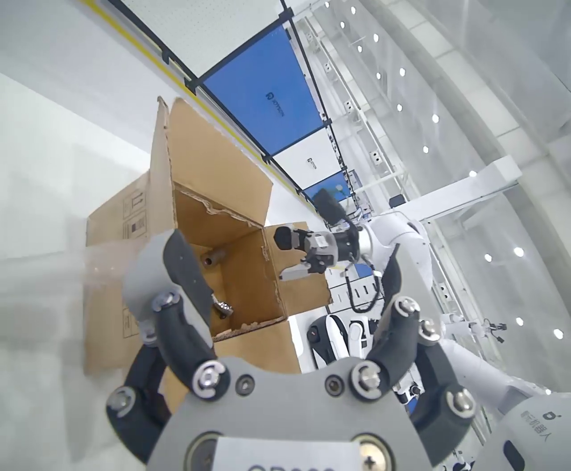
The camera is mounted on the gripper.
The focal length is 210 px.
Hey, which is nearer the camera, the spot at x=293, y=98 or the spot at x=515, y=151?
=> The spot at x=293, y=98
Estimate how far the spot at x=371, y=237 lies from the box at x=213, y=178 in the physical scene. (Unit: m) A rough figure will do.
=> Around 0.3 meters
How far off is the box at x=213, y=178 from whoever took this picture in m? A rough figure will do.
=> Around 0.4 meters
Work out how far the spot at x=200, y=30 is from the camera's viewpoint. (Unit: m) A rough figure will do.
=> Around 1.7 meters
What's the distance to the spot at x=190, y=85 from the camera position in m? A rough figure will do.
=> Around 2.0 meters
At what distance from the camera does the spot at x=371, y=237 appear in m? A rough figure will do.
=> Around 0.4 meters
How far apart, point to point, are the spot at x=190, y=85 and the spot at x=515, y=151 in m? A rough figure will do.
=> Around 6.7 meters
